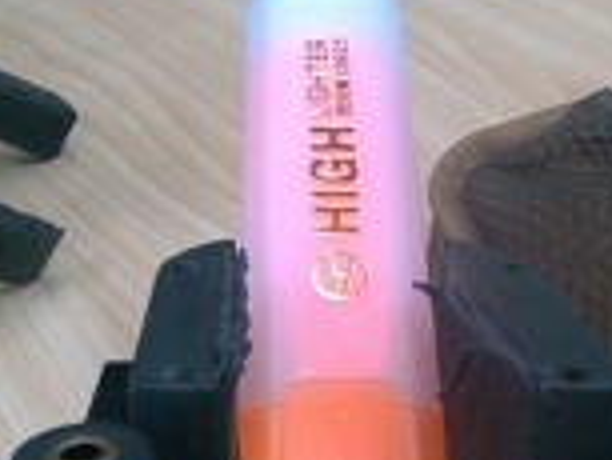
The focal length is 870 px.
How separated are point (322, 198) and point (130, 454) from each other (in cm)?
4.0

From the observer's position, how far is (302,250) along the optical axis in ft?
0.31

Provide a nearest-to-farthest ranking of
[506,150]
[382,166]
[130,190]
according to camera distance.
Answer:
[382,166] → [506,150] → [130,190]

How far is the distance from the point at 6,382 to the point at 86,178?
0.09 meters

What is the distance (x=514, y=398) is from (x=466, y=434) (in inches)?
0.44

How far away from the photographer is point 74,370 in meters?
0.25

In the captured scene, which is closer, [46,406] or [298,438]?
[298,438]

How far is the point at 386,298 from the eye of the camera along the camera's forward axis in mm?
92

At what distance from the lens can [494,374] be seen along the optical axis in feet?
0.26

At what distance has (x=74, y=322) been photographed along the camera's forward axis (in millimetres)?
263

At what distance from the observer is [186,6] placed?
1.329ft

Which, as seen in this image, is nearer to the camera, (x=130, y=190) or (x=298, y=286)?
(x=298, y=286)

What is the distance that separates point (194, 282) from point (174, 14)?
1.084ft

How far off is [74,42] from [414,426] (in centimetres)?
34.9

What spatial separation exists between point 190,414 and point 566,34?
0.30m

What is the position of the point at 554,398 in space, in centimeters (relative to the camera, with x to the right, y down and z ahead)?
(2.0, 1.4, 7.2)

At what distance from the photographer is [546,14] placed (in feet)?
1.16

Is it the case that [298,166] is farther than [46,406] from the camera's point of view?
No

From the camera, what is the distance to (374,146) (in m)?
0.11

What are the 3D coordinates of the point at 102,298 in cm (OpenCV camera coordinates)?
(-6.4, 2.1, 26.9)

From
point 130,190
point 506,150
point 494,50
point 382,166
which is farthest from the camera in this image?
point 494,50

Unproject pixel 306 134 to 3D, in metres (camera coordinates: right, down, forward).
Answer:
(0.000, -0.011, 0.105)

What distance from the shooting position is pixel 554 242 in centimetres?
19.5
